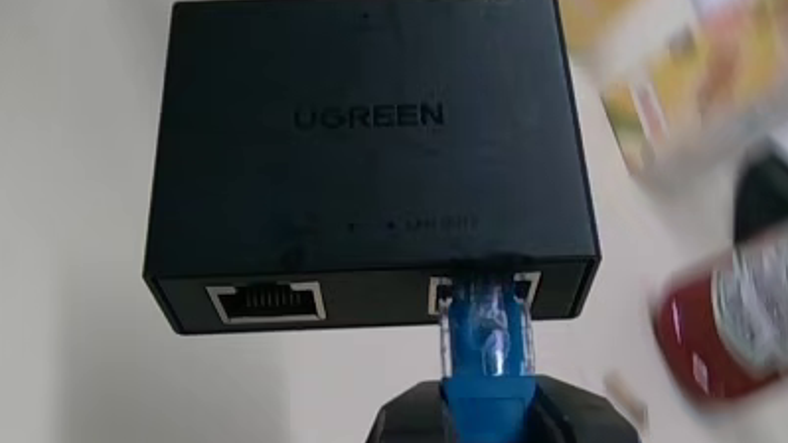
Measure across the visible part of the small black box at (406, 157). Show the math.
Actual span ~ 5.8 cm
Endpoints: (156, 169), (582, 150)
Span in pixels = sqrt((582 - 156)**2 + (169 - 150)**2) = 426 px
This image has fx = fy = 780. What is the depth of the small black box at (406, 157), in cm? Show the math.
Depth = focal length * actual span / span in pixels = 780 * 5.8 / 426 = 10.6 cm
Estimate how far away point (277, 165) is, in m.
0.105
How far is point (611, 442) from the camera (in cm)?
7.8
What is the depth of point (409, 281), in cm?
10.3
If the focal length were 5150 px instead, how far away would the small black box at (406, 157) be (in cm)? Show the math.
Depth = focal length * actual span / span in pixels = 5150 * 5.8 / 426 = 70.1 cm
